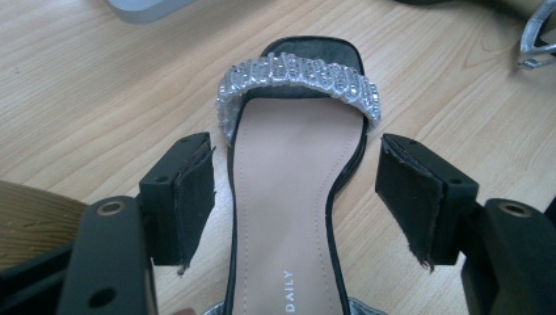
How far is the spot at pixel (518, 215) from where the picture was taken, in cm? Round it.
about 7 centimeters
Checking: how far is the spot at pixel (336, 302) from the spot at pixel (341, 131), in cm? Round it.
about 10 centimeters
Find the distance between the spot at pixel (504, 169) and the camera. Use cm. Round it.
about 19 centimeters
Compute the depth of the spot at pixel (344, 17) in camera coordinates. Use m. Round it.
about 0.24 meters
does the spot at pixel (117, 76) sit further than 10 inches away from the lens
nope
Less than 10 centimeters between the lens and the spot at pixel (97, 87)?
nope
